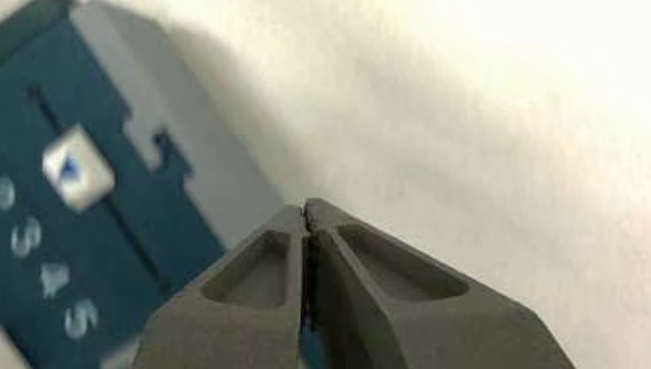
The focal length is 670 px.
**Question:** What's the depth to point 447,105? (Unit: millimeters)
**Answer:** approx. 286 millimeters

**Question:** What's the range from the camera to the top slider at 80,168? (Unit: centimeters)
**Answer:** approx. 19.2 centimeters

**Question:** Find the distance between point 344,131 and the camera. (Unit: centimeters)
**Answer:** approx. 28.8 centimeters

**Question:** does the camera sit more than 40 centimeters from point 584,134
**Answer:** no

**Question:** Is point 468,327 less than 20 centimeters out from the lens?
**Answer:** yes

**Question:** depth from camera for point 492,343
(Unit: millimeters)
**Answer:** approx. 82 millimeters

